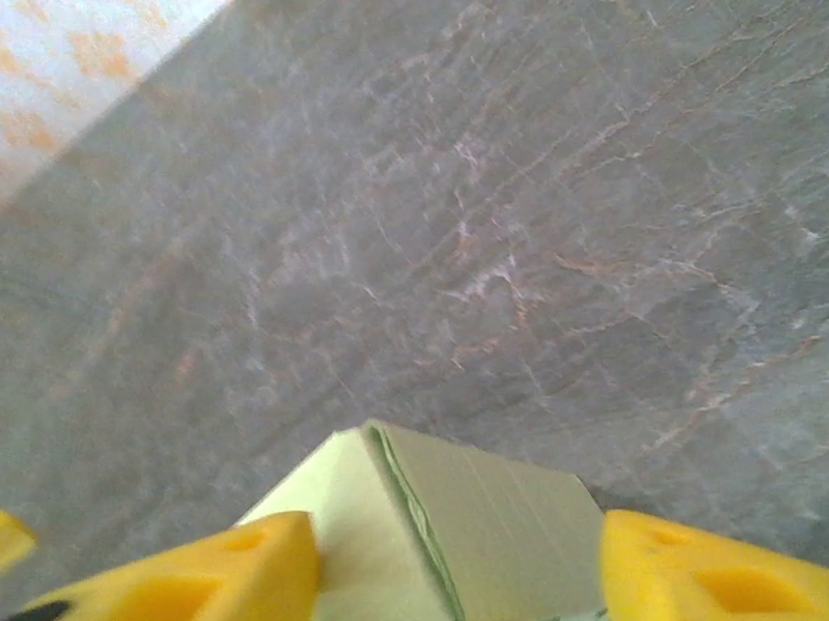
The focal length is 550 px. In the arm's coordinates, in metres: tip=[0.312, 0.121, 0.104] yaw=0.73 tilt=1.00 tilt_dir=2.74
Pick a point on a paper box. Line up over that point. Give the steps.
Paper box: at (458, 551)
Spot straight below the gripper: (481, 538)
Offset right in the image ~ -0.003 m
Offset up in the image ~ -0.003 m
Image right, in the arm's axes = (cos(yaw), sin(yaw)) = (cos(0.73), sin(0.73)) = (0.745, 0.667)
Image up, in the arm's axes = (-sin(yaw), cos(yaw)) = (-0.667, 0.745)
Move = offset right * image right + offset up * image up = -0.003 * (0.745, 0.667) + (-0.003) * (-0.667, 0.745) = (0.000, -0.004) m
New position = tip + move = (0.312, 0.121) + (0.000, -0.004) = (0.312, 0.117) m
Length of the move = sqrt(0.000**2 + (-0.004)**2) = 0.004 m
Lined up already (within 0.02 m)? 0.004 < 0.02, so yes
